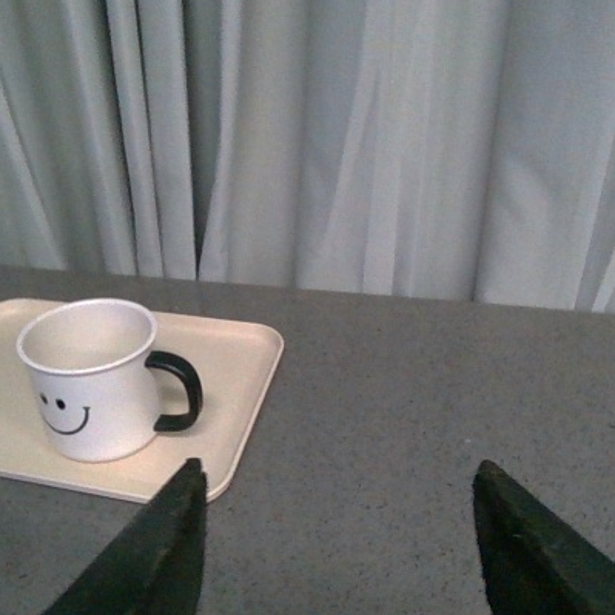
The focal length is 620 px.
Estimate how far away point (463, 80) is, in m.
0.542
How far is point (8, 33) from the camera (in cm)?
58.9
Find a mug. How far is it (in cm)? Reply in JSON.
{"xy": [90, 421], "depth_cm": 40.9}
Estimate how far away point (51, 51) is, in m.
0.593
